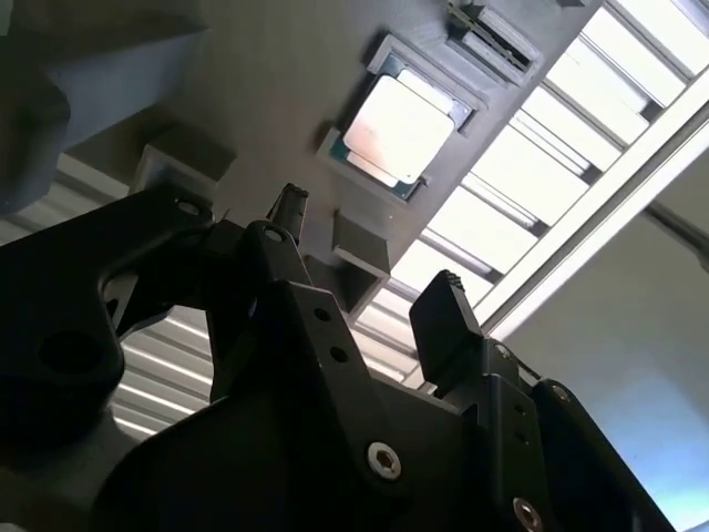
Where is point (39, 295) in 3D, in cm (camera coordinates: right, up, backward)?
(-4.7, -0.4, -6.5)

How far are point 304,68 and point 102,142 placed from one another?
11.1 cm

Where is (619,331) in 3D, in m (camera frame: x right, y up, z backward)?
(0.848, -0.212, -1.384)

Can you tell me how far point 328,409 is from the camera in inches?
2.61

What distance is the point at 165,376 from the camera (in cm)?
31.7

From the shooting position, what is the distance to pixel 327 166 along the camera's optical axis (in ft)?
0.75

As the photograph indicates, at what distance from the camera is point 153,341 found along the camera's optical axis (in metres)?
0.30

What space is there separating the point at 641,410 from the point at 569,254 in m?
1.71

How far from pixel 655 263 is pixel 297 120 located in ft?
4.48

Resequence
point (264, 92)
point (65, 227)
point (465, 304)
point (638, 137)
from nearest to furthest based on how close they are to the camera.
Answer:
point (65, 227)
point (465, 304)
point (264, 92)
point (638, 137)

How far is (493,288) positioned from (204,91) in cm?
20.2

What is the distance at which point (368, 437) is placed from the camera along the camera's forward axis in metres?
0.06

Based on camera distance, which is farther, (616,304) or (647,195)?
(616,304)

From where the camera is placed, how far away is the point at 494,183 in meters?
0.24

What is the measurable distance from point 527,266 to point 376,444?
0.769ft

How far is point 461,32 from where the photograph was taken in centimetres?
18.6

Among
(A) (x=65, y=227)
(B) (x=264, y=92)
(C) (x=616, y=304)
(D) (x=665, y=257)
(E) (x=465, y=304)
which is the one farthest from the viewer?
(C) (x=616, y=304)

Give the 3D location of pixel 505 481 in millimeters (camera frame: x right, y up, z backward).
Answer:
(24, -35, -70)

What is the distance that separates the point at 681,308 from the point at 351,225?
4.938 feet

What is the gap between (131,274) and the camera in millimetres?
82

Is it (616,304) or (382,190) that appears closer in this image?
(382,190)

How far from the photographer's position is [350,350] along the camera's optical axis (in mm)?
81

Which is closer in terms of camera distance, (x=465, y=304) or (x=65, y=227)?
(x=65, y=227)
